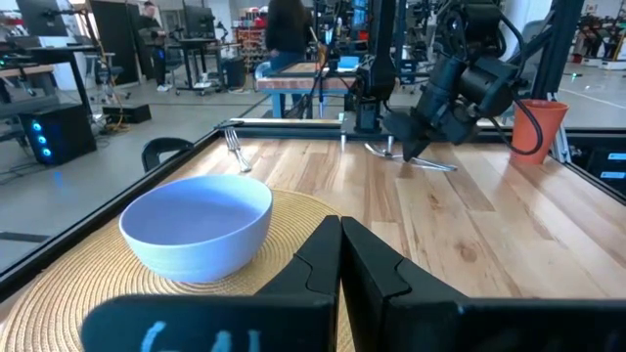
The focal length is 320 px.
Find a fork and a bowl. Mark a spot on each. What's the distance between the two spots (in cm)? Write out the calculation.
Fork: at (233, 145), depth: about 77.3 cm
Bowl: at (194, 225), depth: about 39.7 cm
Difference in the image plane: about 14.9 cm
Depth difference = 77.3 - 39.7 = 37.6 cm
Straight-line distance = sqrt(difference in the image plane^2 + depth difference^2) = sqrt(14.9^2 + 37.6^2) = 40.4 cm
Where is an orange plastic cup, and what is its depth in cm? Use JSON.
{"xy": [549, 111], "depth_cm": 59.0}
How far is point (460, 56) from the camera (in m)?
0.472
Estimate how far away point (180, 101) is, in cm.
535.9
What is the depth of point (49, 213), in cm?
234.0
